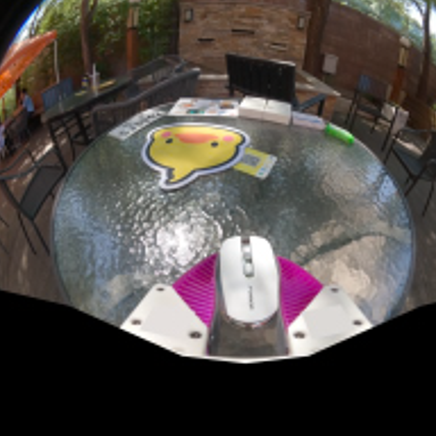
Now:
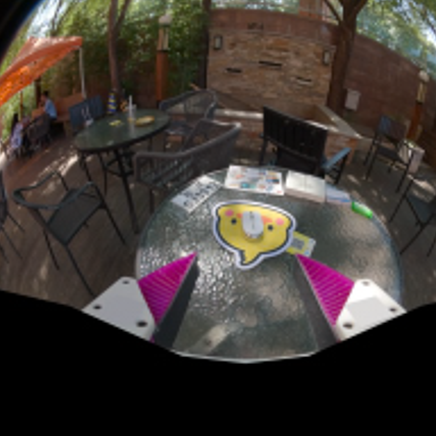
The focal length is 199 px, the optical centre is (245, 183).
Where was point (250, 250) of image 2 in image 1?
[183, 168]
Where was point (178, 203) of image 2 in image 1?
[113, 134]
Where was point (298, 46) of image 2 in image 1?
[271, 12]
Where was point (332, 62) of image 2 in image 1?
[307, 27]
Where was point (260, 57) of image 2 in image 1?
[232, 26]
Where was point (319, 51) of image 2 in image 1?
[293, 17]
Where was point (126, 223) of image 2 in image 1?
hidden
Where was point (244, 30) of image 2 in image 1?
[215, 1]
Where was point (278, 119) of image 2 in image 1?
[241, 63]
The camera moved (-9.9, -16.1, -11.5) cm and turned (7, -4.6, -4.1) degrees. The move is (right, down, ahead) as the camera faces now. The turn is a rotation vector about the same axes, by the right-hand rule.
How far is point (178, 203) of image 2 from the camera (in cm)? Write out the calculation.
In image 1: (113, 134)
Lens distortion: too large to triangulate
Depth ≈ 59.2 cm
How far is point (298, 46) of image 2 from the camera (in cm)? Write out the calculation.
In image 1: (271, 12)
Lens distortion: too large to triangulate
Depth ≈ 320.6 cm
